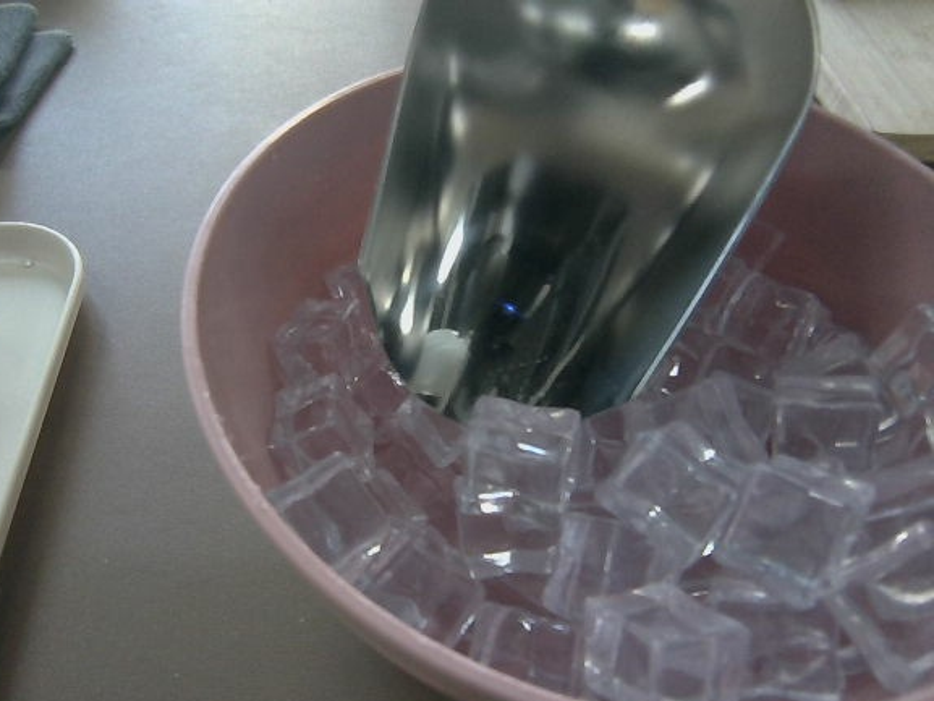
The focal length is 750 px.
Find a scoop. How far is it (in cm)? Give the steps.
Position in the image: (507, 198)
Opposite edges: (373, 209), (755, 209)
Apparent size = 755 - 373 = 382 px
True size ≈ 9.6 cm
Distance = focal length · true size / apparent size = 750 · 9.6 / 382 = 18.8 cm
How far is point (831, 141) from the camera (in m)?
0.216
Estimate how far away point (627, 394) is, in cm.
19.8
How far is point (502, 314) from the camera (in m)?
0.208
